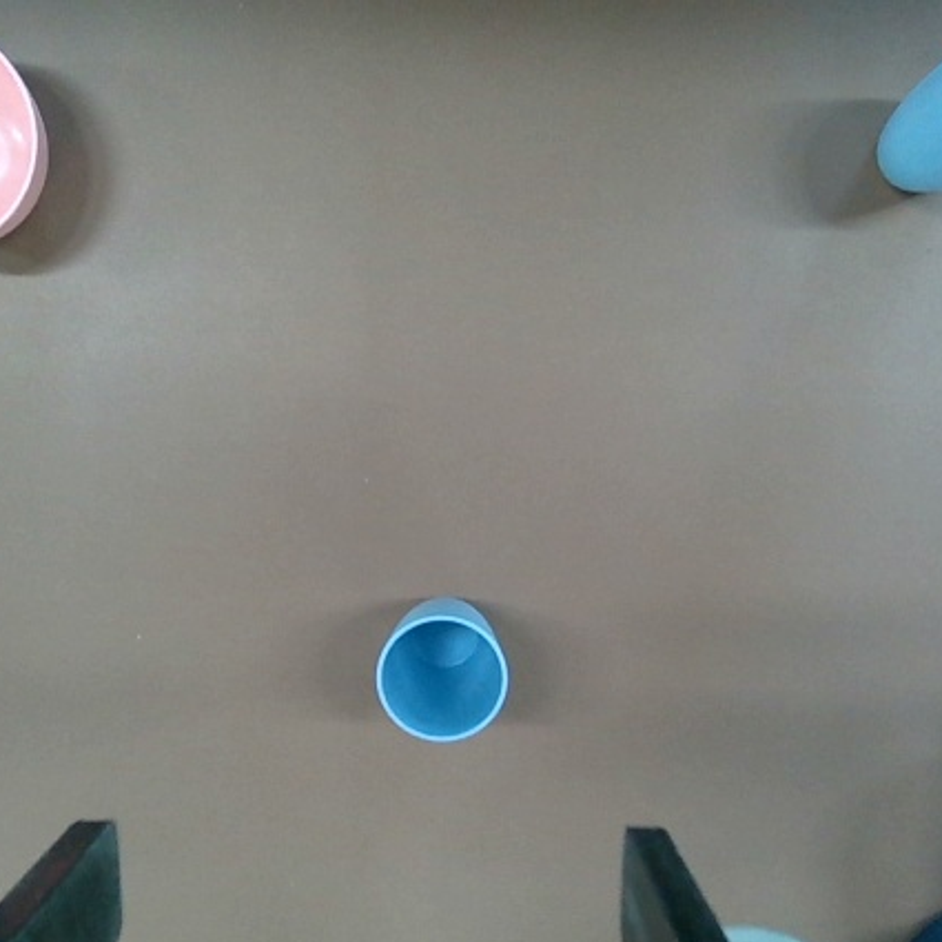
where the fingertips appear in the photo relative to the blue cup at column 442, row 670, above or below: below
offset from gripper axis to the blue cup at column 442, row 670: 1.9 cm to the right, 8.5 cm down
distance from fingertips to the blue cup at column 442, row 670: 44.1 cm
